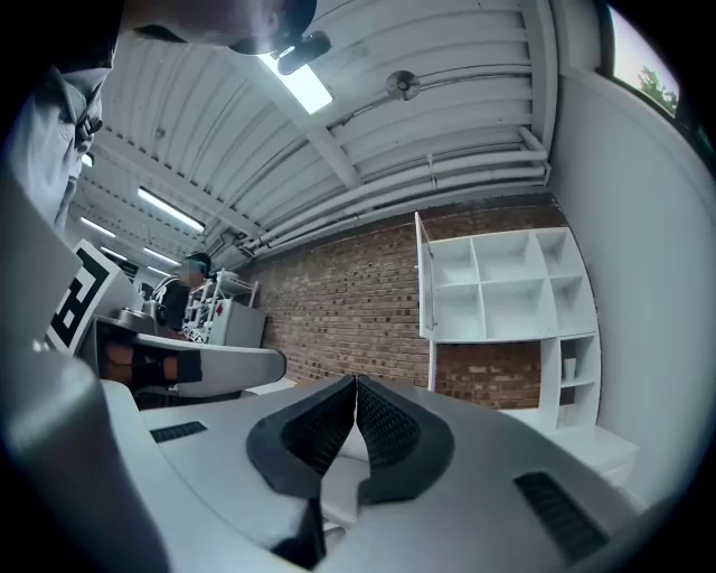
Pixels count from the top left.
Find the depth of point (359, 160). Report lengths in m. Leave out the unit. 1.53
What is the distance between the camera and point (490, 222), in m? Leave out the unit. 1.24
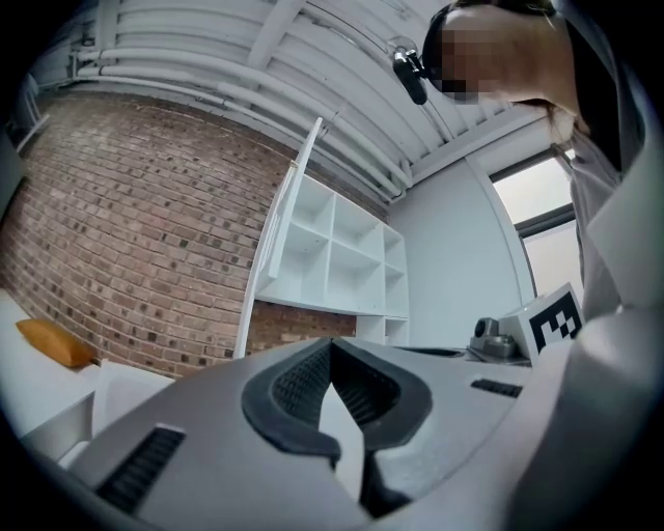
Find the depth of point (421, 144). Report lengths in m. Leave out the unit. 1.39
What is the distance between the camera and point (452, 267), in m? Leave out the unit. 1.15
